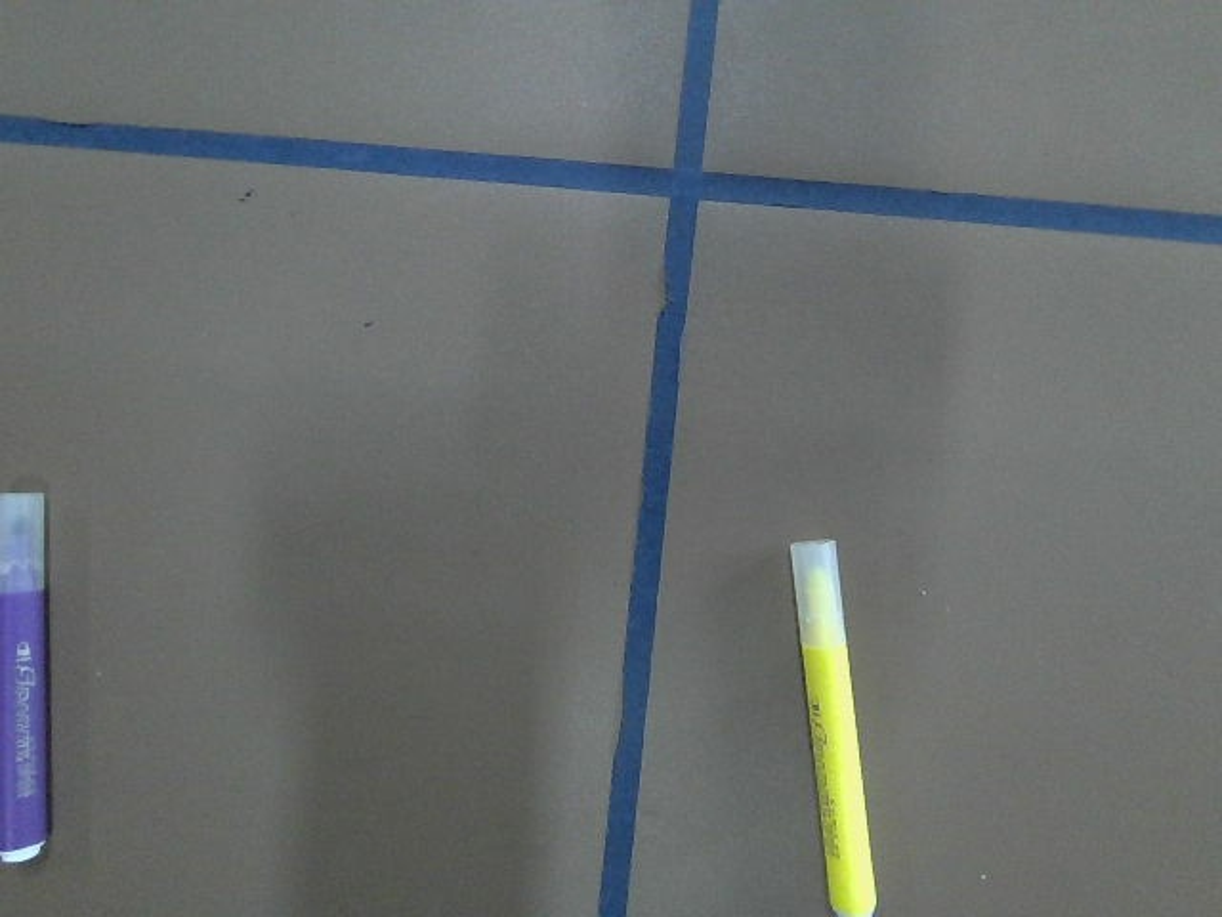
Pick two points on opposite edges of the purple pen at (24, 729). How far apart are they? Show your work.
Real size ≈ 13.3 cm
Endpoints: (24, 493), (24, 860)
Size in the image = 860 - 493 = 367 px
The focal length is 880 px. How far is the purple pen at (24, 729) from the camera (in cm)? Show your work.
Distance = focal length × real size / size in the image = 880 × 13.3 / 367 = 31.9 cm
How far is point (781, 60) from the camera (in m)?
0.317
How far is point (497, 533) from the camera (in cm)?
32.1
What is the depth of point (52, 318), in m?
0.327
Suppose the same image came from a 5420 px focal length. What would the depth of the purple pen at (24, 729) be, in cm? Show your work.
Distance = focal length × real size / size in the image = 5420 × 13.3 / 367 = 196.4 cm
